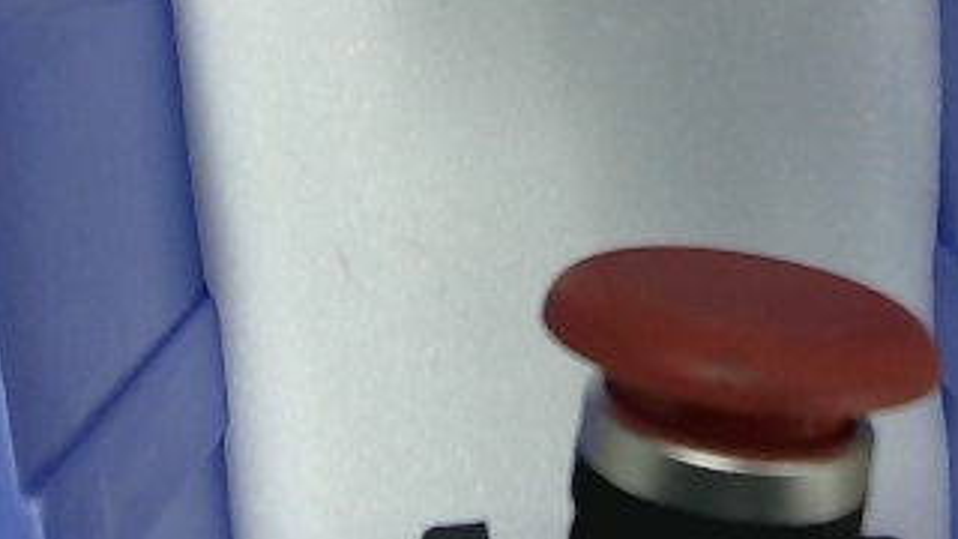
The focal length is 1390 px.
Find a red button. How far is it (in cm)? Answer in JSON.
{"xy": [743, 354], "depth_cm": 12.6}
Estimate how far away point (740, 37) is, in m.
0.313
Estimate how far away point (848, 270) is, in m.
0.323
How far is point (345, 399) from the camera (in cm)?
32.5
